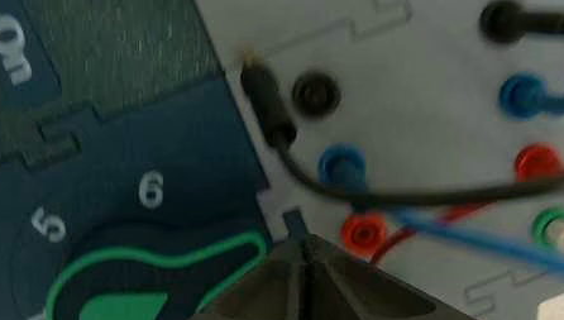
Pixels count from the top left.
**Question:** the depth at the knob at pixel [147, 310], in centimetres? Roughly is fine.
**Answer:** 14

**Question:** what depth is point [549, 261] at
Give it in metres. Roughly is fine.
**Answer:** 0.17

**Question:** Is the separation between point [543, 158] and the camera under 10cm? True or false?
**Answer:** false

